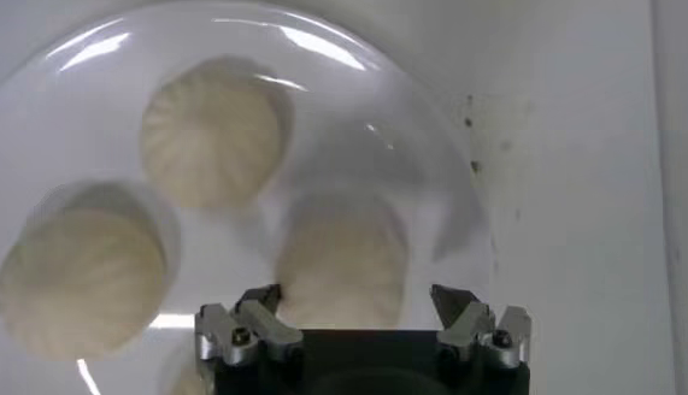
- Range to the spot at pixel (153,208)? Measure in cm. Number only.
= 23.2
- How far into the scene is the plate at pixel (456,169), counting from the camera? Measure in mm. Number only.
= 250
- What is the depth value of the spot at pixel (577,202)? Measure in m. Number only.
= 0.273
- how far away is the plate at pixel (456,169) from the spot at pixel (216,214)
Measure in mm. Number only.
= 151
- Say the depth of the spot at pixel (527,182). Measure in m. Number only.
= 0.267
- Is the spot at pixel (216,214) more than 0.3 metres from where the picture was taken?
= No
